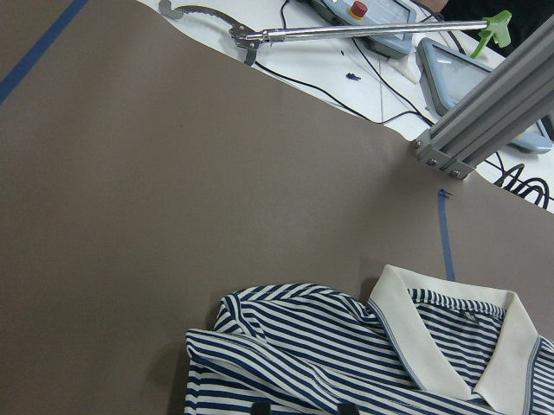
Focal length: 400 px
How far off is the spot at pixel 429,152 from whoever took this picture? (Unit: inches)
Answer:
17
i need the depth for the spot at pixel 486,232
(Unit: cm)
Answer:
44
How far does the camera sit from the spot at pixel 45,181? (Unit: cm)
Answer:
26
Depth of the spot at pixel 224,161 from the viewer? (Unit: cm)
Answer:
33
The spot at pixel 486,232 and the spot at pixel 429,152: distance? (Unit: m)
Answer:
0.11
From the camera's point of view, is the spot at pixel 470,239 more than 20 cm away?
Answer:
Yes
